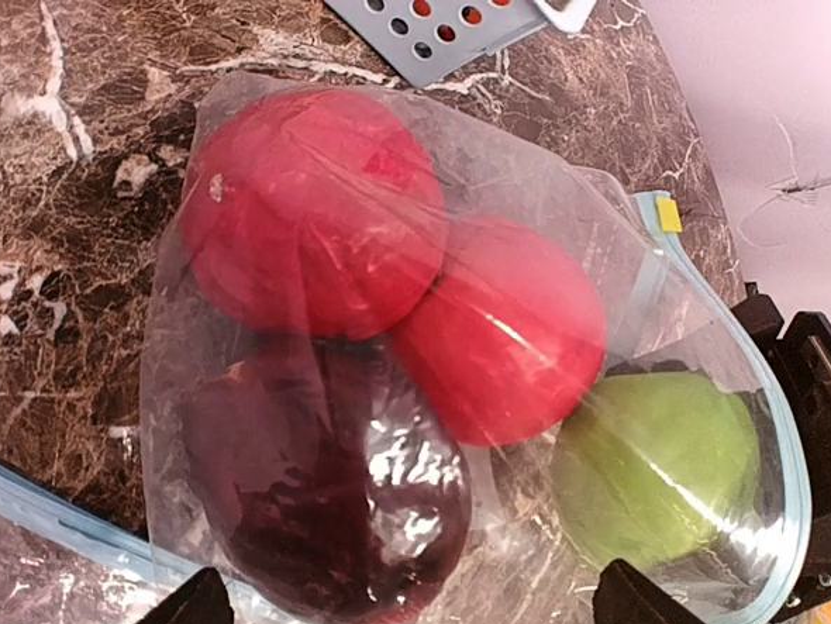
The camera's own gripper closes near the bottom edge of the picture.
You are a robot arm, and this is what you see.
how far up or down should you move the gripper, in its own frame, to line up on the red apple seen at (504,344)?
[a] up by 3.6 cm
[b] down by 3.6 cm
a
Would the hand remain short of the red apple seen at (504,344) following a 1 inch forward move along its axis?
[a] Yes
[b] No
a
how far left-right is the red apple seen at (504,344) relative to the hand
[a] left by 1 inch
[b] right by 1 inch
b
